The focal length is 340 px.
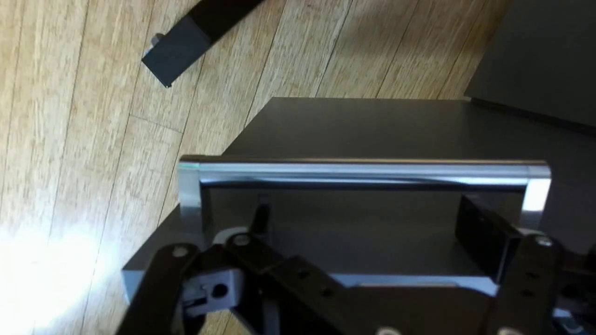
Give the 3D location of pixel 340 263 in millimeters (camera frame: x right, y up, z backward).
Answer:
(16, -39, -141)

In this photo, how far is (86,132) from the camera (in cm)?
87.2

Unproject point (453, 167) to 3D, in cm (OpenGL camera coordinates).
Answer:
(6.3, 0.1, -14.1)

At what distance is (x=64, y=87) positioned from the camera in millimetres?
836

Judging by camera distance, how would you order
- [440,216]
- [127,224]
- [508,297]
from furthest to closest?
1. [127,224]
2. [440,216]
3. [508,297]

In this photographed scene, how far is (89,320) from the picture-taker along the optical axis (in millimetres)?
1070

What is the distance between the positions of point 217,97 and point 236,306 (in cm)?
78.2

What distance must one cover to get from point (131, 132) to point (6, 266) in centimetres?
58.4

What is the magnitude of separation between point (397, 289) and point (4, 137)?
1.11 metres

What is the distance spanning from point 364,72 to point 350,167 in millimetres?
728

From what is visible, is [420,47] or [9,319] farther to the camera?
[9,319]

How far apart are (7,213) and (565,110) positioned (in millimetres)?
1267

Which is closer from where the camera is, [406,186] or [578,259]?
[578,259]

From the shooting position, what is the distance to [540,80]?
49.1 cm

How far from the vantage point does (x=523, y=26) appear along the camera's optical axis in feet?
1.90

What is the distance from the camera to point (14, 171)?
2.973ft

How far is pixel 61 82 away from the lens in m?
0.83

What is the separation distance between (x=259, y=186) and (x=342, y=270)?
1.93 inches

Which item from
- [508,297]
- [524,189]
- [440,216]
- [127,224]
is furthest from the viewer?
[127,224]

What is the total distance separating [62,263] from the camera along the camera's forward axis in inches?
39.32

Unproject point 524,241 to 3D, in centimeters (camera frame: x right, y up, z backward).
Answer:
(7.6, -2.5, -11.6)

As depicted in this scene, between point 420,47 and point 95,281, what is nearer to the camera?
point 420,47

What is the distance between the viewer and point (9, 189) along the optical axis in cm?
92.2
